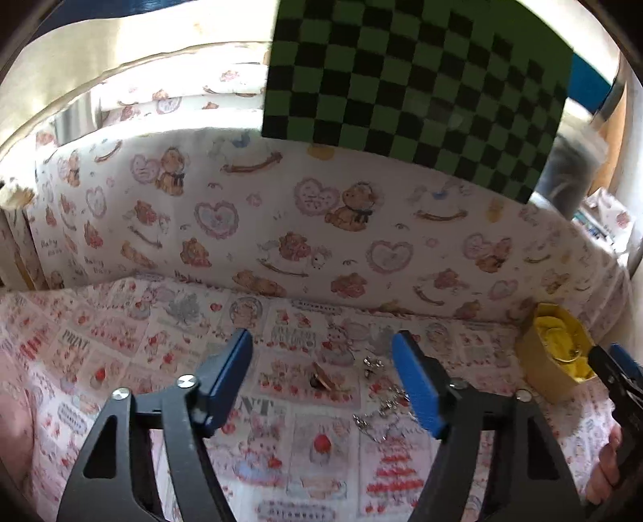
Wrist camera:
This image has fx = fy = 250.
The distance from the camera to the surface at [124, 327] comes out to 6.2 in.
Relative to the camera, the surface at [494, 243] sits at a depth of 6.4 in.
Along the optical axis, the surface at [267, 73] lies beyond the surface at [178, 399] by 1.0 in.
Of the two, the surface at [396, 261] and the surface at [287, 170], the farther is the surface at [396, 261].
